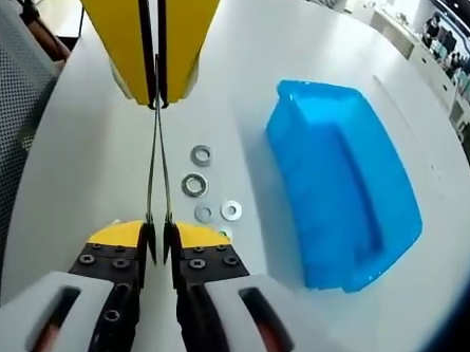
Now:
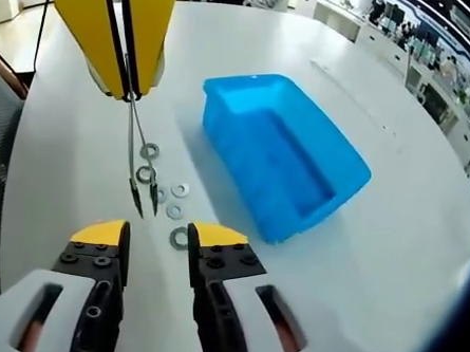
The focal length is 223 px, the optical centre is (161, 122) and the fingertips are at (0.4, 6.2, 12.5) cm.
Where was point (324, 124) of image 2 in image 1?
[390, 154]
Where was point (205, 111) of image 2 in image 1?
[272, 116]
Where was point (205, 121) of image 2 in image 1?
[269, 128]
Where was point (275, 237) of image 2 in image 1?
[317, 284]
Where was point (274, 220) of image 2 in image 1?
[323, 266]
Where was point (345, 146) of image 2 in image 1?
[405, 185]
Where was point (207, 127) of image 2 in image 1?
[271, 136]
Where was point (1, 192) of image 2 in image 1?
[22, 166]
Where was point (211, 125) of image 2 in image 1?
[276, 134]
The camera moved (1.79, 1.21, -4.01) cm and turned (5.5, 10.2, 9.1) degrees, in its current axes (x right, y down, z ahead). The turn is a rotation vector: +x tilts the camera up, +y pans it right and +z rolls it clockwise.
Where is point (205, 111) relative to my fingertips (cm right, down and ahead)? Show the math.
Match in image 1: (272, 116)
Lens distortion: too large to triangulate
Estimated depth ≈ 23.3 cm
Right of the camera = (x - centre x) × depth / focal length = (205 - 161) × 23.3 / 223 = 4.6 cm
Down from the camera = (y - centre y) × depth / focal length = (111 - 122) × 23.3 / 223 = -1.1 cm
From the fingertips = (right, down, depth) - fingertips = (4.6, -1.1, 23.3) - (0.4, 6.2, 12.5) = (4.2, -7.3, 10.8) cm
Between the fingers? no
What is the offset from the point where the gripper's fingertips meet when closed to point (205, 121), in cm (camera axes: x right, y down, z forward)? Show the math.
Match in image 1: (269, 128)
Lens distortion: too large to triangulate
Estimated depth ≈ 23.7 cm
Right of the camera = (x - centre x) × depth / focal length = (205 - 161) × 23.7 / 223 = 4.7 cm
Down from the camera = (y - centre y) × depth / focal length = (121 - 122) × 23.7 / 223 = -0.1 cm
From the fingertips = (right, down, depth) - fingertips = (4.7, -0.1, 23.7) - (0.4, 6.2, 12.5) = (4.3, -6.3, 11.2) cm
Between the fingers? no
